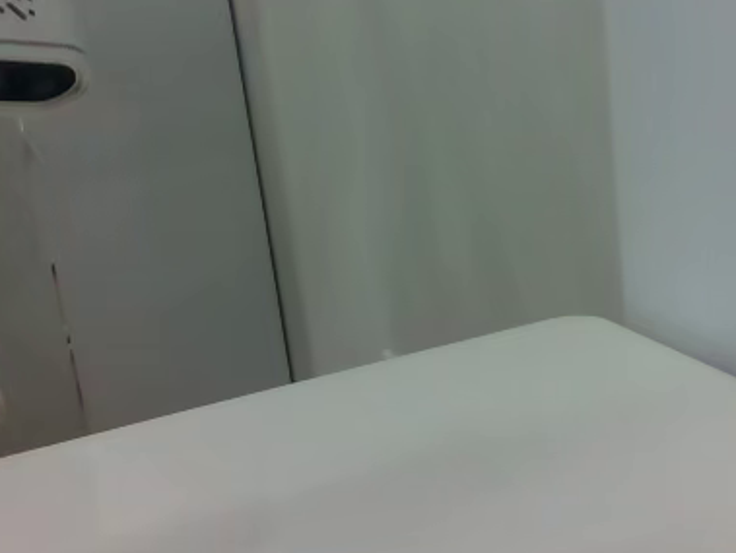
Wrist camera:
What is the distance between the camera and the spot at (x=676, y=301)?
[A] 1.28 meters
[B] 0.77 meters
B
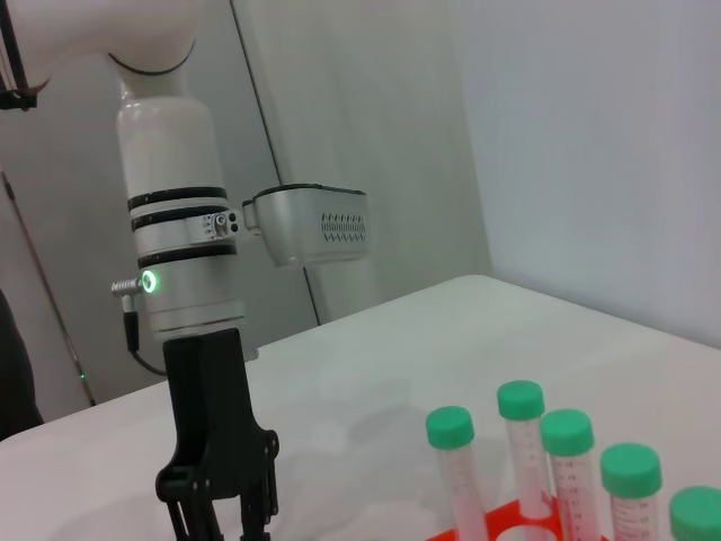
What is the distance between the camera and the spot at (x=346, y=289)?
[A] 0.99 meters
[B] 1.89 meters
B
